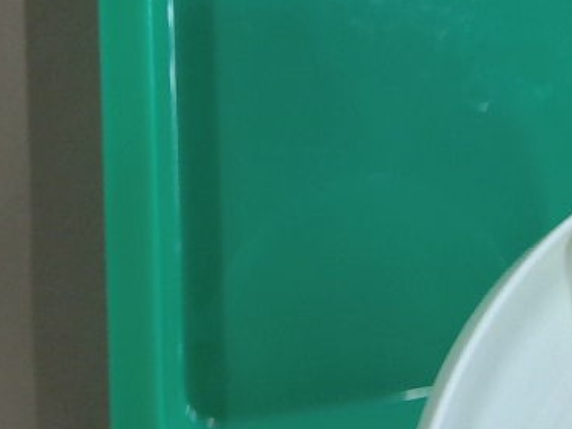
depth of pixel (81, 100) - 236 millimeters.
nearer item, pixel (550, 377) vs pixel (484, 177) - Pixel (550, 377).
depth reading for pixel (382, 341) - 256 millimeters.
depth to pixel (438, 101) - 262 millimeters.
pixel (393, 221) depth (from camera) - 257 millimeters.
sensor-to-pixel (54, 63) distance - 235 millimeters.
